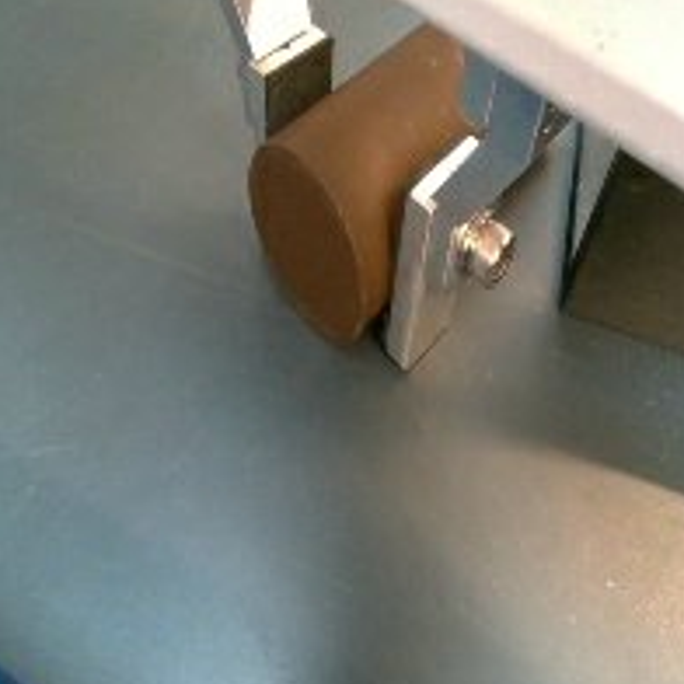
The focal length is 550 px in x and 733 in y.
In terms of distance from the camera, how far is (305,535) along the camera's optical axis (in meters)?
0.119

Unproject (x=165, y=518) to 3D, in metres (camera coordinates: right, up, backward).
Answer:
(-0.040, -0.030, -0.119)

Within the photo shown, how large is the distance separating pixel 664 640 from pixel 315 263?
9.7 cm

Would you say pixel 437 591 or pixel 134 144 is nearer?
pixel 437 591

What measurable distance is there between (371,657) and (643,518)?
0.218 ft

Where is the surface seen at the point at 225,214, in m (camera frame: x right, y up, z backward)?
(-0.035, 0.029, -0.165)

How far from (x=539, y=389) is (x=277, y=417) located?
0.066 metres

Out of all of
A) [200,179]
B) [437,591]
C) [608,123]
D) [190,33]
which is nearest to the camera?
[608,123]

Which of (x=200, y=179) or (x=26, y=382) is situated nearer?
(x=26, y=382)

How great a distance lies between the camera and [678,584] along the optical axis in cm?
11.7

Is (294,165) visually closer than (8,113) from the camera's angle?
Yes

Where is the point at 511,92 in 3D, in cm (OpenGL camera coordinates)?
(2.9, 3.2, -9.8)

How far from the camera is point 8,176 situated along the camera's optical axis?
171 mm

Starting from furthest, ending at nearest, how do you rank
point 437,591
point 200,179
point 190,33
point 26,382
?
point 190,33 → point 200,179 → point 26,382 → point 437,591

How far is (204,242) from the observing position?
0.160m

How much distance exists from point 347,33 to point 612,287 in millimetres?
126

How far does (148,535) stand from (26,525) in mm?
28

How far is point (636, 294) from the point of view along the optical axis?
14.0 cm

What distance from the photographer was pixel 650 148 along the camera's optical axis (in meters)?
0.066

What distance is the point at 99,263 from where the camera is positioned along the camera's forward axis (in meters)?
0.155

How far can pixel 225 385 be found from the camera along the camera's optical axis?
137 mm

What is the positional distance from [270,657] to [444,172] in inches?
3.29

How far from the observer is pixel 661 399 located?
0.139 meters
